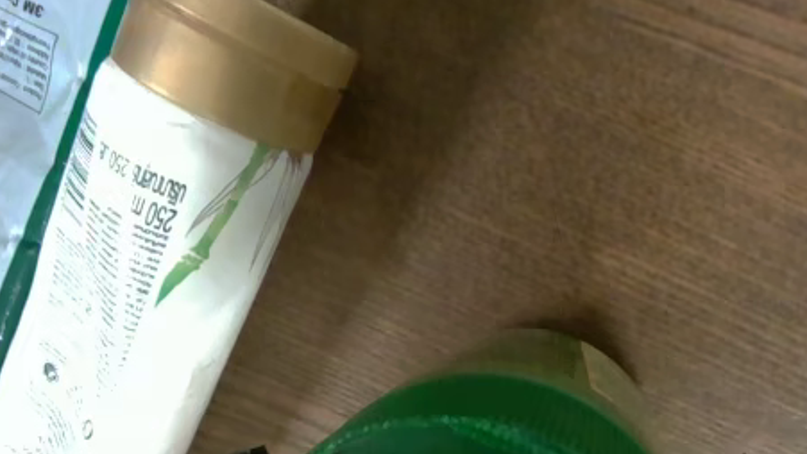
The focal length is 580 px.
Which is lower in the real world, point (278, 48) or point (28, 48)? point (28, 48)
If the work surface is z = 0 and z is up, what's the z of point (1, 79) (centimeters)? ~1.6 centimetres
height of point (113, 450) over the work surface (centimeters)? ~3.0 centimetres
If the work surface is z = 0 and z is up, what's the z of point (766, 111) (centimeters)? ~0.0 centimetres
